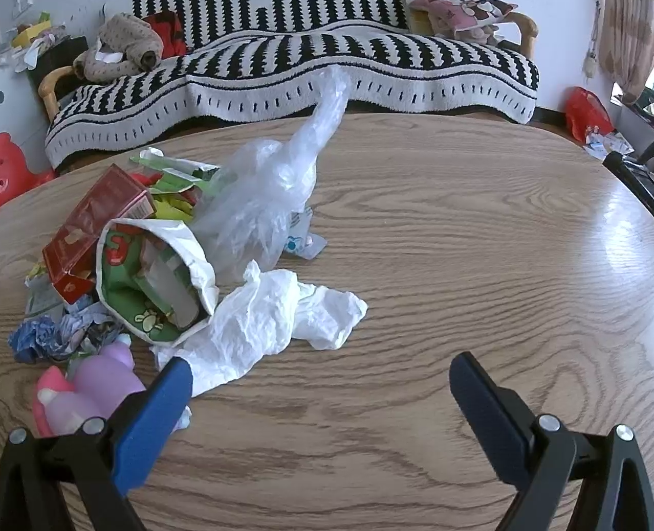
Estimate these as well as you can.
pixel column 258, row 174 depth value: 17 cm
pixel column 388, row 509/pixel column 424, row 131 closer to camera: pixel column 388, row 509
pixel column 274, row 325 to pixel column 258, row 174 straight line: 8 cm
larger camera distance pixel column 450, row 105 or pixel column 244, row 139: pixel column 450, row 105
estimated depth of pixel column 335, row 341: 17 cm
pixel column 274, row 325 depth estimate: 16 cm
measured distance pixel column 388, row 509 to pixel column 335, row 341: 10 cm
